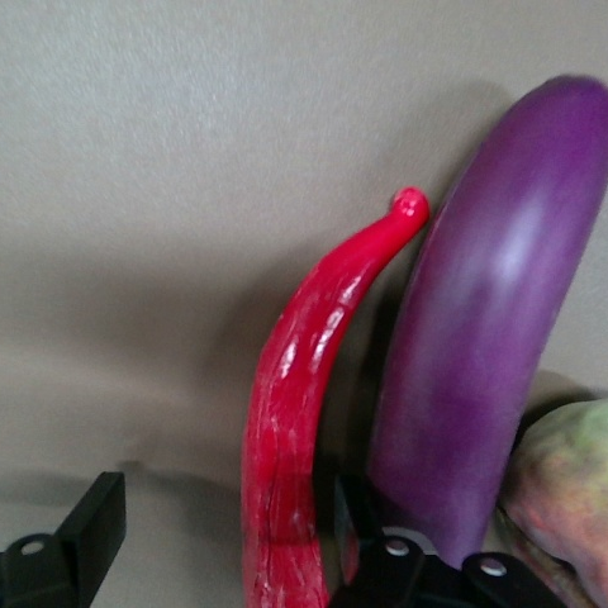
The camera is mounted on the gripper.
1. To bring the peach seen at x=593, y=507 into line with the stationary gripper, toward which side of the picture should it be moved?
Left
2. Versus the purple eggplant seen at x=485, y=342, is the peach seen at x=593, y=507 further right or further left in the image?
Right
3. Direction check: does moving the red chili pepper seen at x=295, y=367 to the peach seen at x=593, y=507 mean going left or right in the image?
Right
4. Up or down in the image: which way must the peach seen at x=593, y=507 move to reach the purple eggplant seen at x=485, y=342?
Up
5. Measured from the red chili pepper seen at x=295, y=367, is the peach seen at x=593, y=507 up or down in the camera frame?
Down
